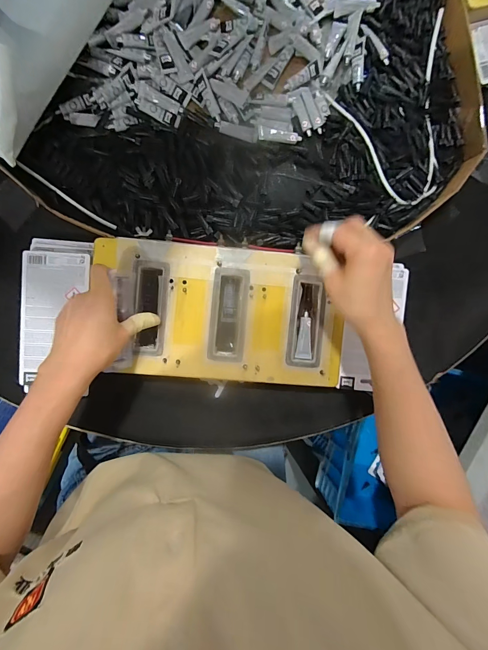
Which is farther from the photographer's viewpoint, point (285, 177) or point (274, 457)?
point (274, 457)

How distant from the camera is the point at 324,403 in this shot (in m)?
0.441

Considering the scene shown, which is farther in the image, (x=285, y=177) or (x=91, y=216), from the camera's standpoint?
(x=285, y=177)

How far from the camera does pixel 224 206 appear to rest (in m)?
0.405

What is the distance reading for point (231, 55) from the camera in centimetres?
38.0

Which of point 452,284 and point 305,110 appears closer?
point 305,110

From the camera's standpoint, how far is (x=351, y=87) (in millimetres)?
424

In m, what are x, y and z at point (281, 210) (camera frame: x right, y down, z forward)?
(0.047, -0.152, 0.420)

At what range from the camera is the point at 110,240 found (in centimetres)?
36.3

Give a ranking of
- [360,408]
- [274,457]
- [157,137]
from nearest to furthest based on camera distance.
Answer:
[157,137] < [360,408] < [274,457]

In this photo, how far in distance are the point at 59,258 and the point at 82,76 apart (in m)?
0.226

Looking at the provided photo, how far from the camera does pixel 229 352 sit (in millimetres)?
388

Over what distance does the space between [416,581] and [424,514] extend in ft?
0.221

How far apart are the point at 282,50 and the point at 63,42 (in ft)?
0.846

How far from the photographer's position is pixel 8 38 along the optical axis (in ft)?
0.895

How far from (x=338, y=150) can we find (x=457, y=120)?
171mm

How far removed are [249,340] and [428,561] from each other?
0.254 m

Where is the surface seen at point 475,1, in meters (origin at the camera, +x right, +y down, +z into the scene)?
(0.281, -0.400, 0.412)

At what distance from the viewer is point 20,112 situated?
0.311 m

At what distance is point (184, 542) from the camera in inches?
8.38

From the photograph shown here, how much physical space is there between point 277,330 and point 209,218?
0.546ft

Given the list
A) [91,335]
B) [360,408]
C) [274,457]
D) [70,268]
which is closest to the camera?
[91,335]

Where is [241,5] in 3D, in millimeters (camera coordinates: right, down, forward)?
(-6, -396, 388)
